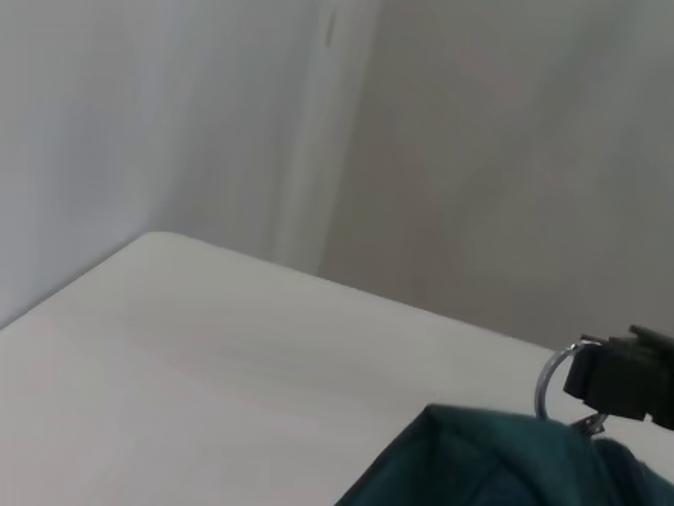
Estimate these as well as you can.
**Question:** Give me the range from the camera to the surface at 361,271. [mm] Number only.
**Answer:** 1733

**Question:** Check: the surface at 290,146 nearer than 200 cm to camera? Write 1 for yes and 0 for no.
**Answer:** 1

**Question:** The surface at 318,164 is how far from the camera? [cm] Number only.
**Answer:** 140.6

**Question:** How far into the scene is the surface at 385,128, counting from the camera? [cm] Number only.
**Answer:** 162.8

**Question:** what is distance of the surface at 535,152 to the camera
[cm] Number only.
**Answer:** 161.6

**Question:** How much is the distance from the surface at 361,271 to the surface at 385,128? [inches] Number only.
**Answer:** 11.1

